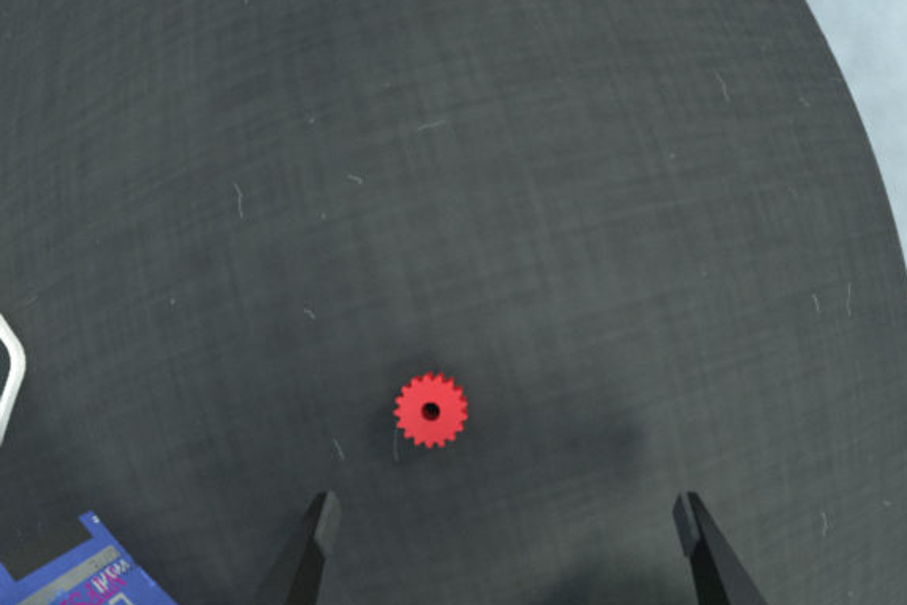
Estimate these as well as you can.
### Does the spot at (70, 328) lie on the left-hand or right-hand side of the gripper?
left

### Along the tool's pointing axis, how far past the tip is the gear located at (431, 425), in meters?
0.014 meters

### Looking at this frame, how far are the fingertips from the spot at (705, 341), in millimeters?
84 millimeters

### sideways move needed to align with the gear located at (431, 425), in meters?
0.021 meters left

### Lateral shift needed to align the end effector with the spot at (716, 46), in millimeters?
81 millimeters right

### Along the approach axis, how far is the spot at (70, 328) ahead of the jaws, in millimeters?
32 millimeters

